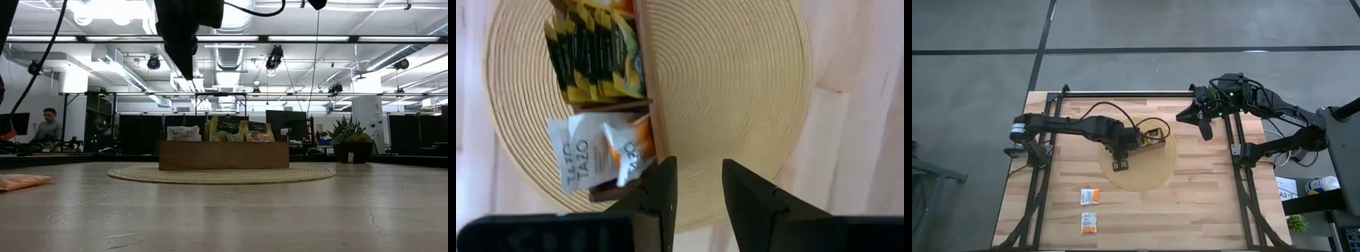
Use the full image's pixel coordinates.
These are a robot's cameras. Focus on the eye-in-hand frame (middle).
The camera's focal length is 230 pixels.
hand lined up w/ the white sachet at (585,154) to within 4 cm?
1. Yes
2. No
2.
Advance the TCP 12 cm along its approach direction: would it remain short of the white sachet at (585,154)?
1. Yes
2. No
2.
